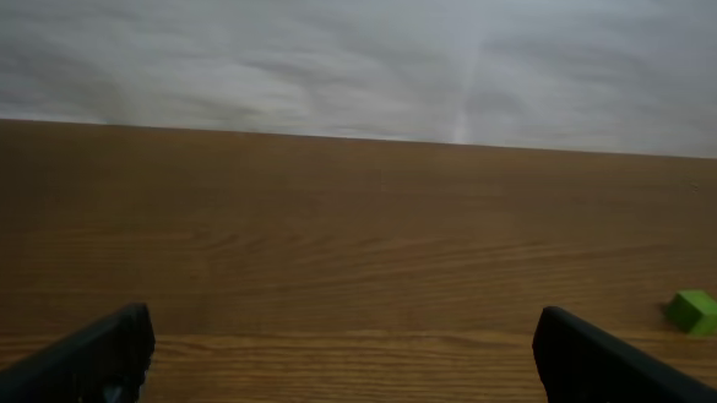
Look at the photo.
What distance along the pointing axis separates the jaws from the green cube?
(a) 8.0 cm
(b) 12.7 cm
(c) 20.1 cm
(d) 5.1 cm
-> (c) 20.1 cm
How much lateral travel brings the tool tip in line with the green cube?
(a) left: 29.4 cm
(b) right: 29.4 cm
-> (b) right: 29.4 cm
